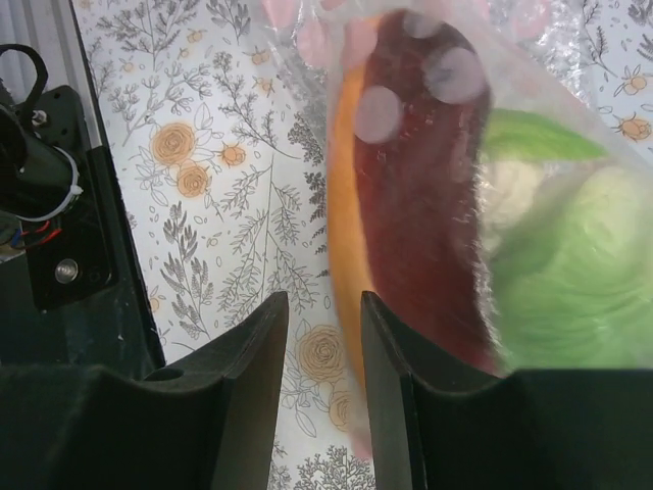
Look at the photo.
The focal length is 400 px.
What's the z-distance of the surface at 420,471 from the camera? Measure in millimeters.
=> 64 millimeters
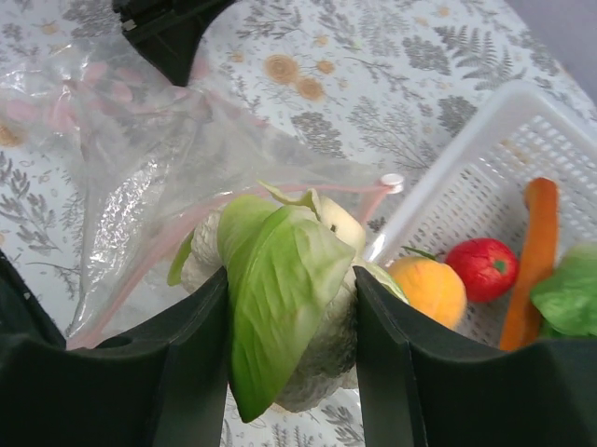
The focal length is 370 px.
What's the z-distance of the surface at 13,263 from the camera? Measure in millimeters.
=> 321 millimeters
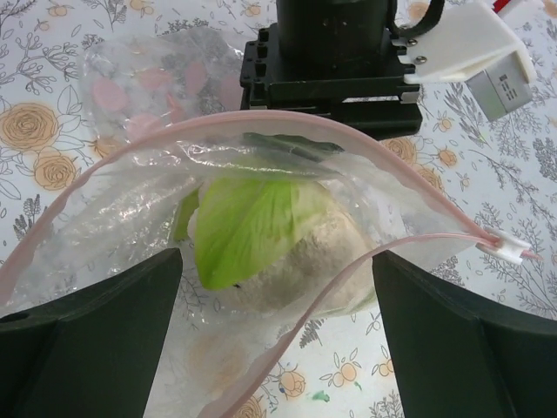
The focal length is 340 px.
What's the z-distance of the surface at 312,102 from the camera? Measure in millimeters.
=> 184 millimeters
